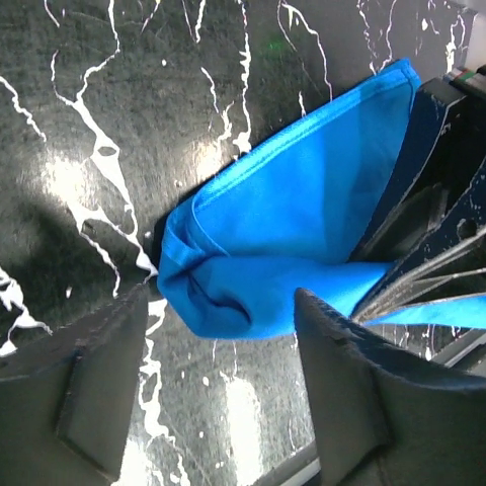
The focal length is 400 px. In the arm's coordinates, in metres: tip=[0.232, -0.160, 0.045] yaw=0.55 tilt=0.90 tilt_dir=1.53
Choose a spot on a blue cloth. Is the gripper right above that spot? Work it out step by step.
Blue cloth: pixel (270, 228)
Spot straight below the gripper: (184, 281)
Gap right in the image: about 0.052 m
Gap up in the image: about 0.020 m
Image right, in the arm's axes = (cos(yaw), sin(yaw)) = (cos(0.55), sin(0.55)) = (0.853, 0.523)
Image up, in the arm's axes = (-sin(yaw), cos(yaw)) = (-0.523, 0.853)
Move = gap right * image right + gap up * image up = 0.052 * (0.853, 0.523) + 0.020 * (-0.523, 0.853) = (0.034, 0.044) m
New position = tip + move = (0.232, -0.160) + (0.034, 0.044) = (0.266, -0.116) m
Length of the move = sqrt(0.034^2 + 0.044^2) = 0.056 m
Lined up (within 0.02 m)? 0.056 >= 0.02, so no
